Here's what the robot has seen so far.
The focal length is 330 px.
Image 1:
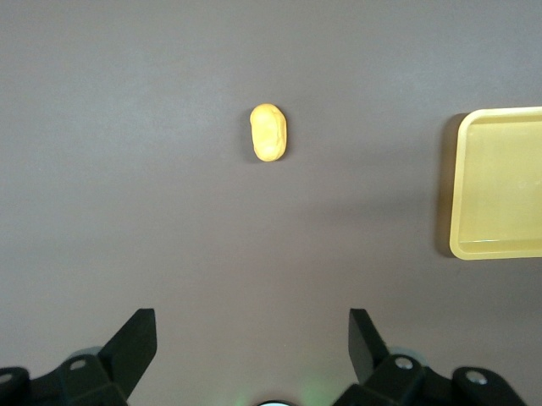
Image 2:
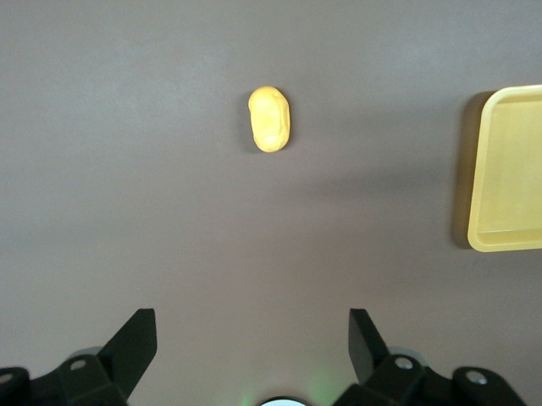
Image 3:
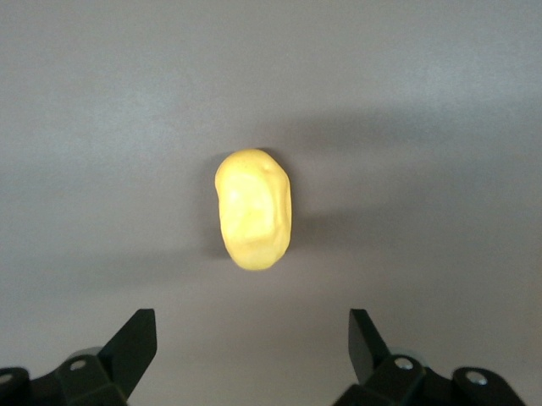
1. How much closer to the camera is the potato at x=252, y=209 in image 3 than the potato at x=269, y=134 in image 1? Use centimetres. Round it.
29 cm
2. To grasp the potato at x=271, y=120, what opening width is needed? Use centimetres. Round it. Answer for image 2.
5 cm
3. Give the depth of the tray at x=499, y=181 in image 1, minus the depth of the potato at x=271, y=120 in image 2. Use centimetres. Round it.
12 cm
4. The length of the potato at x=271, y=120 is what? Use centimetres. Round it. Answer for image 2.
9 cm
